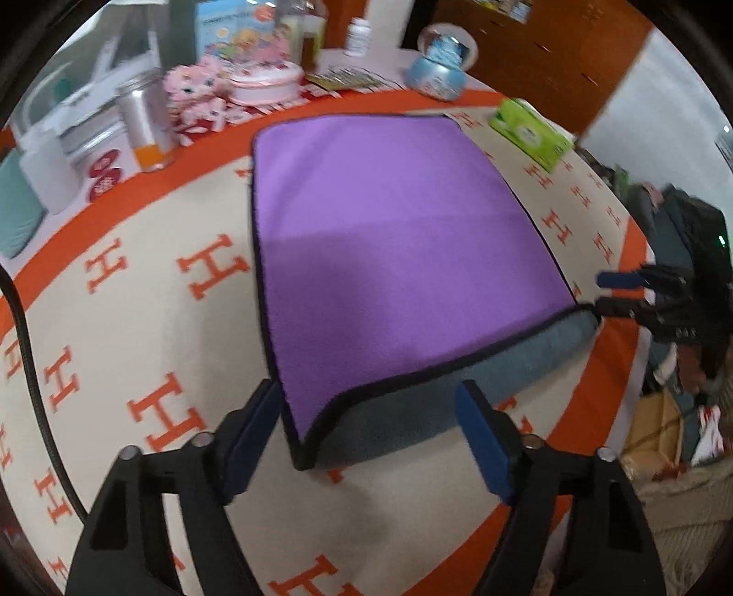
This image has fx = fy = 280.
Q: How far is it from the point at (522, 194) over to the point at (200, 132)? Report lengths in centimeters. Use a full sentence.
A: Measured in 3D, the distance from the point at (522, 194) to the point at (200, 132) is 41.5 cm.
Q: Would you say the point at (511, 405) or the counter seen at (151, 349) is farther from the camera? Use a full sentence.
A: For the point at (511, 405) versus the counter seen at (151, 349), the deeper object is the point at (511, 405).
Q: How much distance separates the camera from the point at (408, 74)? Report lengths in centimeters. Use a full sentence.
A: The picture puts the point at (408, 74) at a depth of 36.9 cm.
